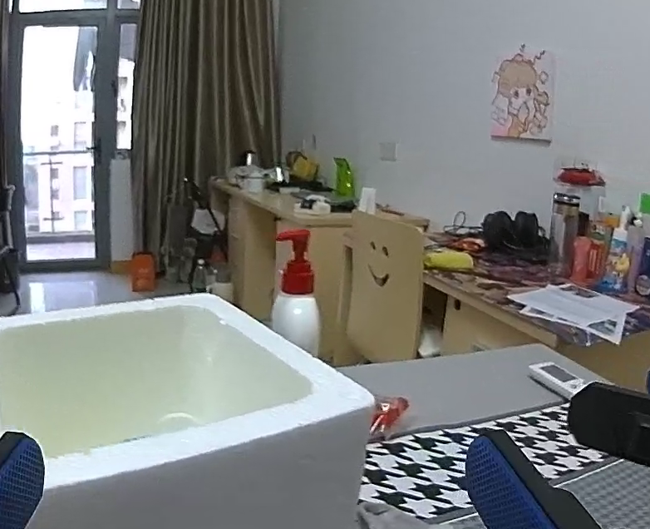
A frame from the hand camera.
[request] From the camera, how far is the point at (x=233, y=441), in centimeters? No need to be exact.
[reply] 18cm
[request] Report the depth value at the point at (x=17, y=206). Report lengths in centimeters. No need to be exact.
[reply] 334cm
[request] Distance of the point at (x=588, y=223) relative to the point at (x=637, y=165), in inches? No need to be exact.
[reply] 9in
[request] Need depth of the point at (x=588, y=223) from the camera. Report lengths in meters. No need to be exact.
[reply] 1.28m
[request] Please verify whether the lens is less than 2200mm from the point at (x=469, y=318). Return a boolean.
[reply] true
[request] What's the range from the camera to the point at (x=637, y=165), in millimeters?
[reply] 1194mm
